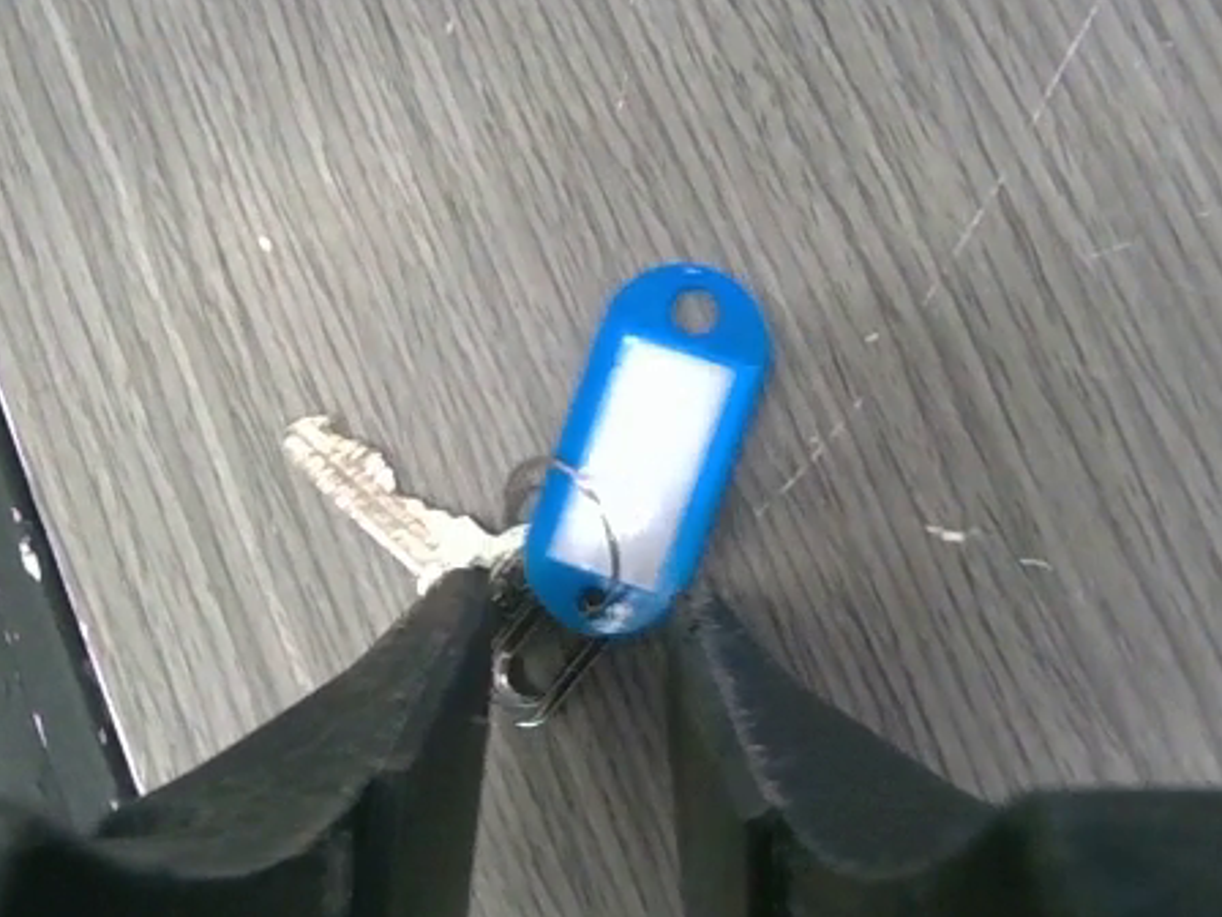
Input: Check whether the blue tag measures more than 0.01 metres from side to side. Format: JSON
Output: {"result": true}
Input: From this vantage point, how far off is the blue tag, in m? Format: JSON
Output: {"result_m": 0.146}
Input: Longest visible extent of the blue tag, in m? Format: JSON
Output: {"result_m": 0.048}
